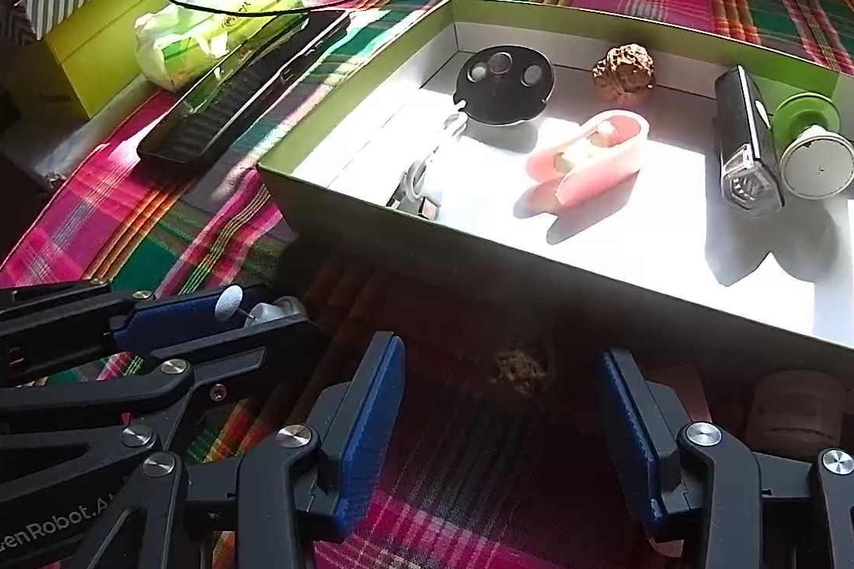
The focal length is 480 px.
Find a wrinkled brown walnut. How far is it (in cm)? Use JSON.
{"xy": [622, 78], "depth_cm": 19.4}
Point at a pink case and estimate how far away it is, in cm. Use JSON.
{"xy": [618, 162], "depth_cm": 17.3}
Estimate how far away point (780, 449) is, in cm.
9.4
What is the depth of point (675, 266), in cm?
15.4
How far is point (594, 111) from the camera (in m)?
0.212
